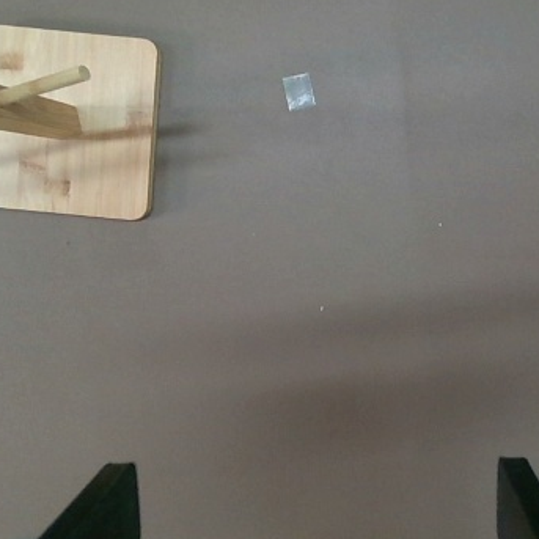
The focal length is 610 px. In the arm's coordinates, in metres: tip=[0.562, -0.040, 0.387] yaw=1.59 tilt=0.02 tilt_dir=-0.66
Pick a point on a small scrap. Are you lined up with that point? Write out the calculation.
Small scrap: pixel (299, 91)
Spot straight below the gripper: (355, 267)
Offset right in the image ≈ -0.046 m
Offset up in the image ≈ 0.158 m
Image right, in the arm's axes = (cos(yaw), sin(yaw)) = (cos(1.59), sin(1.59)) = (-0.019, 1.000)
Image up, in the arm's axes = (-sin(yaw), cos(yaw)) = (-1.000, -0.019)
Move = offset right × image right + offset up × image up = -0.046 × (-0.019, 1.000) + 0.158 × (-1.000, -0.019) = (-0.157, -0.049) m
Target = tip + move = (0.562, -0.040) + (-0.157, -0.049) = (0.405, -0.089) m
Length of the move = √((-0.157)² + (-0.049)²) = 0.164 m
Lined up (within 0.02 m)? 0.164 ≥ 0.02, so no
